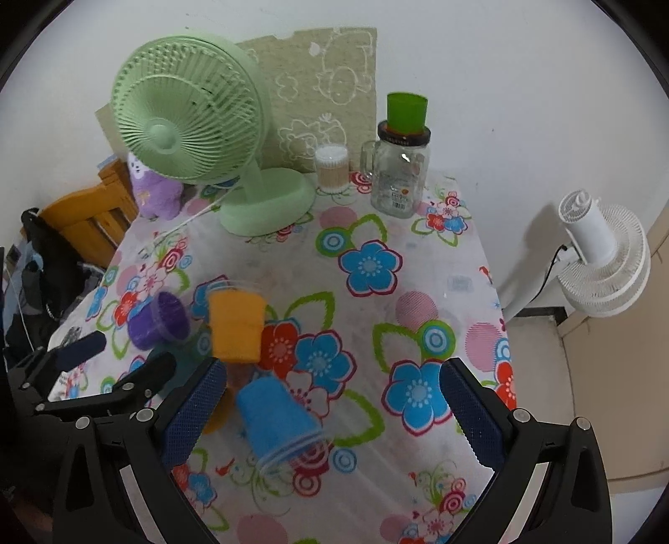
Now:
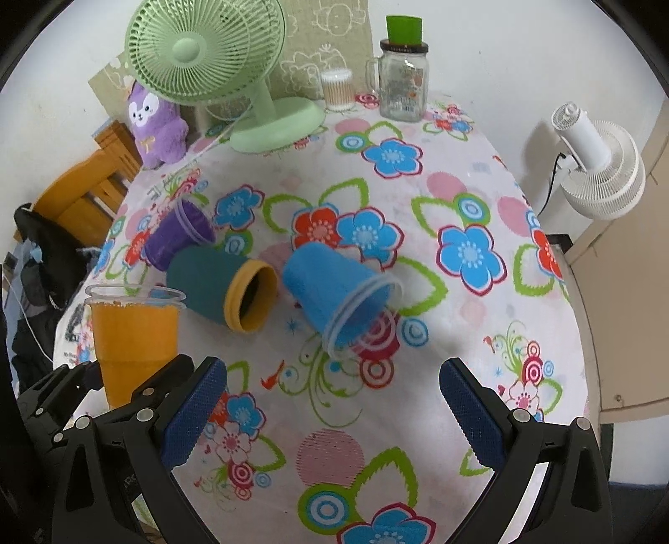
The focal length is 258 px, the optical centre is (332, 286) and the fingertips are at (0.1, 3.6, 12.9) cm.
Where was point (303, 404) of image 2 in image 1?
[246, 493]
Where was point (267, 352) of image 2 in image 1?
[222, 448]
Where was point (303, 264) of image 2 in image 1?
[249, 401]
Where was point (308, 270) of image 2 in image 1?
[254, 407]
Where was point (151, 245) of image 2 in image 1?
[132, 328]
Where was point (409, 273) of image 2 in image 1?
[352, 406]
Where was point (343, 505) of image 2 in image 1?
out of view
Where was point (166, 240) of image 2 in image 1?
[144, 331]
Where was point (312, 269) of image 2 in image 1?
[255, 409]
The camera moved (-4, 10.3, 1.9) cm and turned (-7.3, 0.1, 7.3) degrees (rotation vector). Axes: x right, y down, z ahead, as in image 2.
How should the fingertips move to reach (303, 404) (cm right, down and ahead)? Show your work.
Match in image 1: (246, 493)
Lens distortion: too large to triangulate
Depth by eye ≈ 20.5 cm
Right of the camera ≈ -2.5 cm
Down from the camera ≈ 10.2 cm
From the fingertips = (right, down, depth) - fingertips = (-2.5, 10.2, 20.5) - (0.1, 3.6, 12.9) = (-2.6, 6.6, 7.6) cm
Between the fingers? no
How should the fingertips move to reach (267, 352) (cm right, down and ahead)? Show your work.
Match in image 1: (222, 448)
Lens distortion: too large to triangulate
Depth by eye ≈ 22.9 cm
Right of the camera ≈ -6.0 cm
Down from the camera ≈ 6.1 cm
From the fingertips = (right, down, depth) - fingertips = (-6.0, 6.1, 22.9) - (0.1, 3.6, 12.9) = (-6.1, 2.5, 10.0) cm
Between the fingers? no
